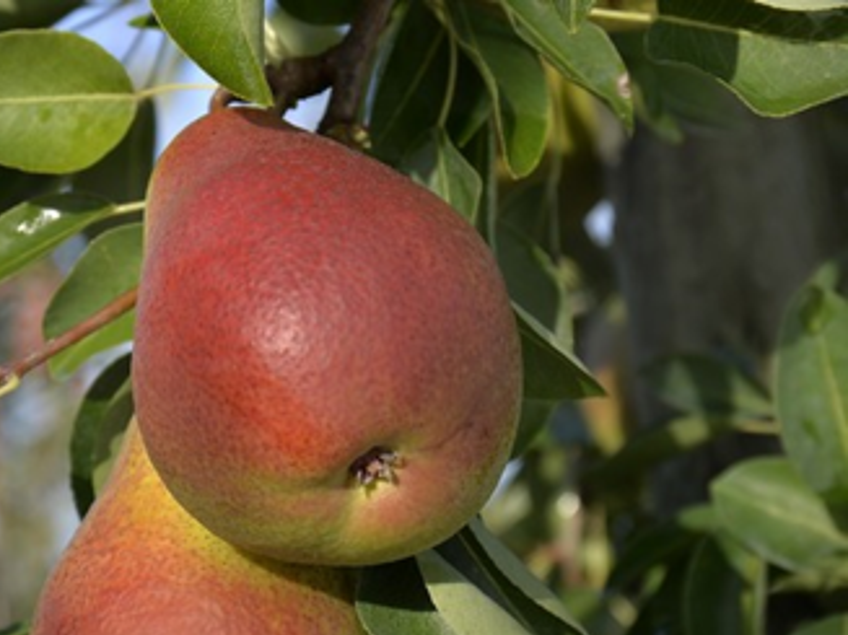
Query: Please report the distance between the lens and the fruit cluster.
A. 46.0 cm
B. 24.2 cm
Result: A
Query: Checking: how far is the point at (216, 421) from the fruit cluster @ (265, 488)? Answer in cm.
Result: 1.5 cm
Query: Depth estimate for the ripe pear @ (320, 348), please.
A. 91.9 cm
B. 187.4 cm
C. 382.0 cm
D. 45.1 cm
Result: D
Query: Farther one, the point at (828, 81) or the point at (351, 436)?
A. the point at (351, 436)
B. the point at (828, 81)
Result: B
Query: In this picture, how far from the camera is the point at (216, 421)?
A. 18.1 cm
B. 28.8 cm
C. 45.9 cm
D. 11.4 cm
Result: C
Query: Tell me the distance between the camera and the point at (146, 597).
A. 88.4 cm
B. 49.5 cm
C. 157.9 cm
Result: B
